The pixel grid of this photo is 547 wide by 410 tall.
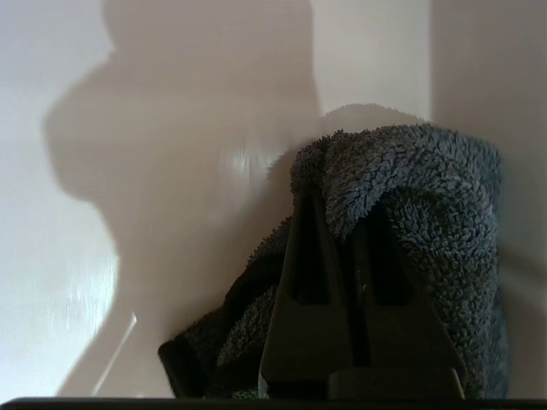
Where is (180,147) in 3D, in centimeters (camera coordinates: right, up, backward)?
(-3.7, 2.3, -15.2)

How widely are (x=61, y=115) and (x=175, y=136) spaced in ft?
0.14

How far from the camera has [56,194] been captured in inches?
5.66

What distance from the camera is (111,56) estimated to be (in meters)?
0.15

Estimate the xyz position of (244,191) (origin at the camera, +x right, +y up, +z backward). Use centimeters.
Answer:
(-1.2, 0.6, -15.6)

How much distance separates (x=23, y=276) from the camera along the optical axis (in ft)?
0.47

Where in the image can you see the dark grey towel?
(428,187)

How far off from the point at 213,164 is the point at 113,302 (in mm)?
67

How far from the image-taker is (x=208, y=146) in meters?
0.15

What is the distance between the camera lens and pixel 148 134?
150 millimetres

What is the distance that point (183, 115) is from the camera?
151mm

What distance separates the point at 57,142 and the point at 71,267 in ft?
0.16

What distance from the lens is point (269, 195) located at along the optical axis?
6.18 inches

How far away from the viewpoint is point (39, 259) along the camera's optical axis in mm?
143

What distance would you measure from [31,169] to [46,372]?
0.08m
